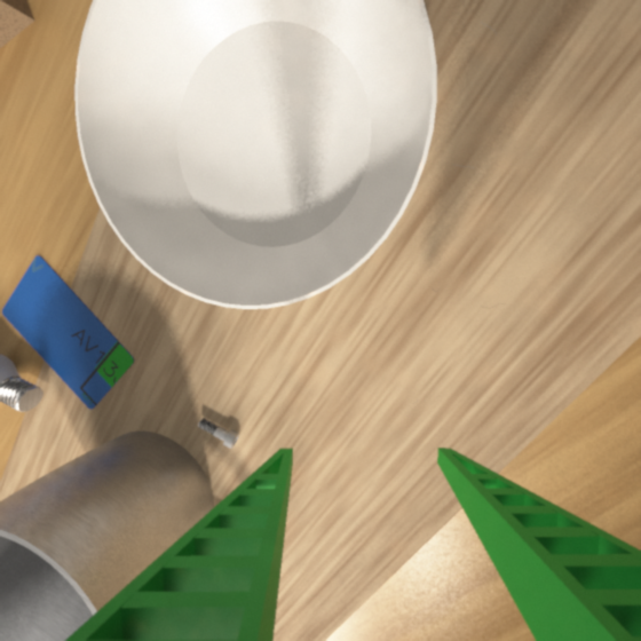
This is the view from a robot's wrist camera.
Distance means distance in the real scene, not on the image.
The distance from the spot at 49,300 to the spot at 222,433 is 13.4 cm.
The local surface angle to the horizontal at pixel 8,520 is 89°.
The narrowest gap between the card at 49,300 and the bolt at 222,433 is 5.4 cm.
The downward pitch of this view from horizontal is 71°.
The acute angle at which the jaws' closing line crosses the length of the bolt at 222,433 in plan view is 23°.
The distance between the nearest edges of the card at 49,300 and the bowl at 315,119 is 7.9 cm.
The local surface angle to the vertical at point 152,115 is 47°.
